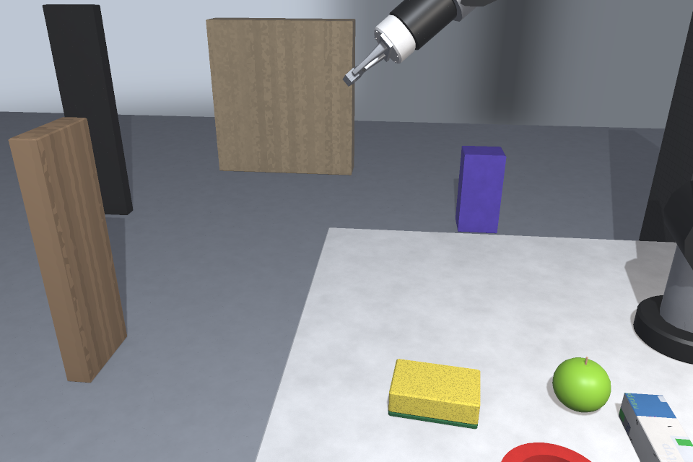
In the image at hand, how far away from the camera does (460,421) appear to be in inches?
26.38

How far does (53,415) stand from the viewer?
168.5cm

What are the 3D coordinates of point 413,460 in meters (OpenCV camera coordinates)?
(0.074, 0.255, 0.626)

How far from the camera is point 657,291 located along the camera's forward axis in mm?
969

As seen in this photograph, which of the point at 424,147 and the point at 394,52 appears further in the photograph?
the point at 424,147

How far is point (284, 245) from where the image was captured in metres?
2.765

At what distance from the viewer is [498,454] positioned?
0.635m

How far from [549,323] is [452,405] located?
294 mm

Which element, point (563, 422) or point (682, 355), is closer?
point (563, 422)

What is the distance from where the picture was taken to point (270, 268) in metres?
2.538

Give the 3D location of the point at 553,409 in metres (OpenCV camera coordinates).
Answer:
(0.257, 0.222, 0.702)

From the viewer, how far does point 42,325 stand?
2122mm

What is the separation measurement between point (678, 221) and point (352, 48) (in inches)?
114.50

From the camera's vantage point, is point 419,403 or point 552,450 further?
point 419,403

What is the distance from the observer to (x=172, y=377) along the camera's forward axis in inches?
72.75

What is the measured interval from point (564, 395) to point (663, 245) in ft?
2.019

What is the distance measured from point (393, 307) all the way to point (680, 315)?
41.3cm
